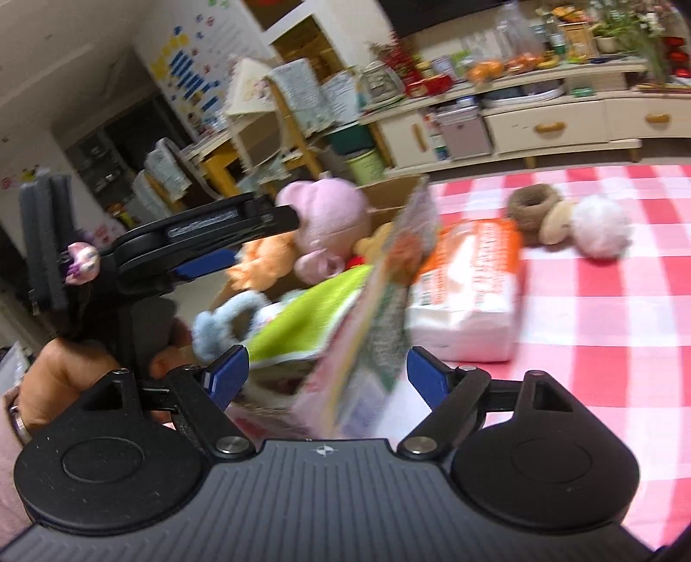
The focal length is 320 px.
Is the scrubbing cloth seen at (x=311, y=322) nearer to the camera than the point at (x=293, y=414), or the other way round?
The point at (x=293, y=414)

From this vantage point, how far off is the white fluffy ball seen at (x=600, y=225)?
~23.1 cm

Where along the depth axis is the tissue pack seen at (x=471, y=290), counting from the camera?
~24.4 cm

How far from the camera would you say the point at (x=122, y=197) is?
~355.0 cm

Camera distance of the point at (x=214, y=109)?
~243.5 cm

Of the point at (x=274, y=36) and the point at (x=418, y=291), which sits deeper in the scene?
The point at (x=274, y=36)

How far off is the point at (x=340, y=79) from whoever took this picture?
~157.1 cm

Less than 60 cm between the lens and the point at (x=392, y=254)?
Yes

